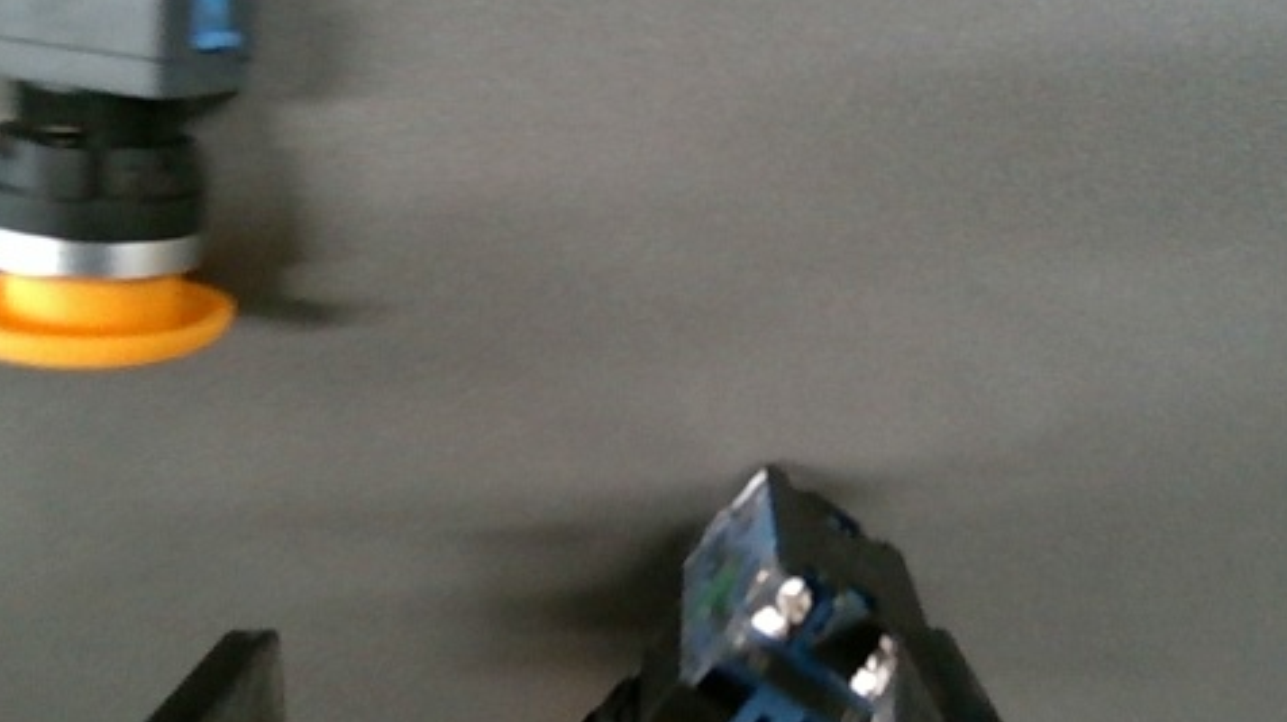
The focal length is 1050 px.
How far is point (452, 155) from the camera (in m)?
0.163
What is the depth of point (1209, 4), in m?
0.152
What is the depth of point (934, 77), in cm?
15.7
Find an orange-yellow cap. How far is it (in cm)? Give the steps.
Pixel: (74, 323)
Endpoints: (80, 369), (81, 280)
Apparent size = √((81 − 80)² + (369 − 280)²) = 89 px
Real size ≈ 1.2 cm
Distance = focal length × real size / apparent size = 1050 × 1.2 / 89 = 14.2 cm
